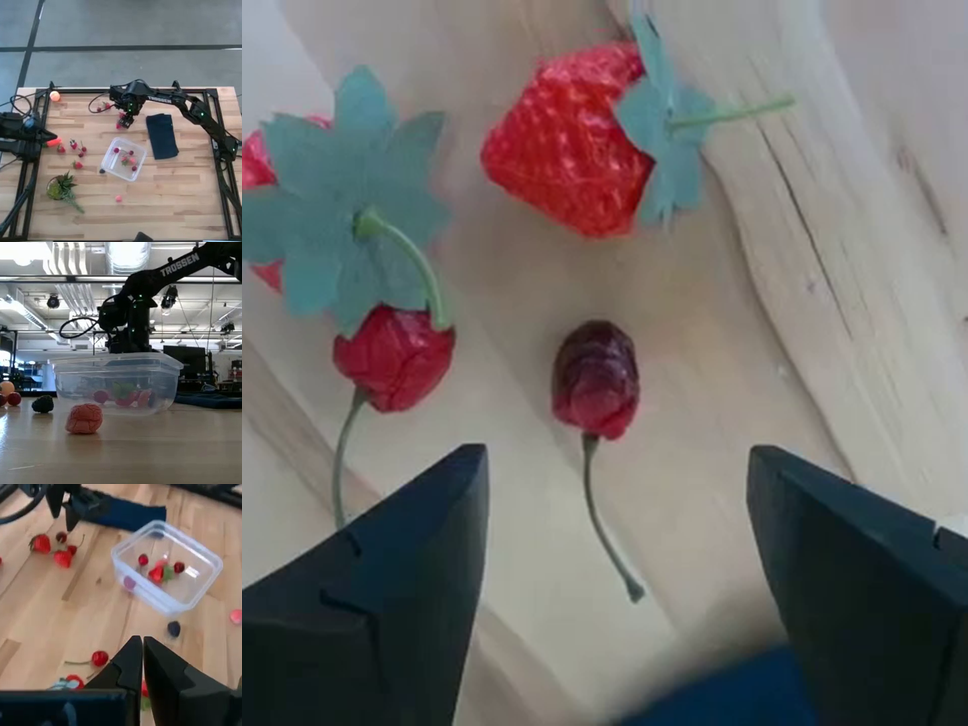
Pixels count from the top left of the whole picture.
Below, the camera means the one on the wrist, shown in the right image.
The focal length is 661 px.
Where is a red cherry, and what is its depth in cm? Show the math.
Pixel: (393, 358)
Edges: (368, 318), (431, 391)
Apparent size = √((431 − 368)² + (391 − 318)²) = 96 px
True size ≈ 2.0 cm
Depth = focal length × true size / apparent size = 661 × 2.0 / 96 = 13.8 cm
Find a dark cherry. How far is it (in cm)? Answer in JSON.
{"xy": [594, 377], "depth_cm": 12.8}
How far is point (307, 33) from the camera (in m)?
0.123
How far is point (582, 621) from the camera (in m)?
0.163
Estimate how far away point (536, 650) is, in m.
0.165
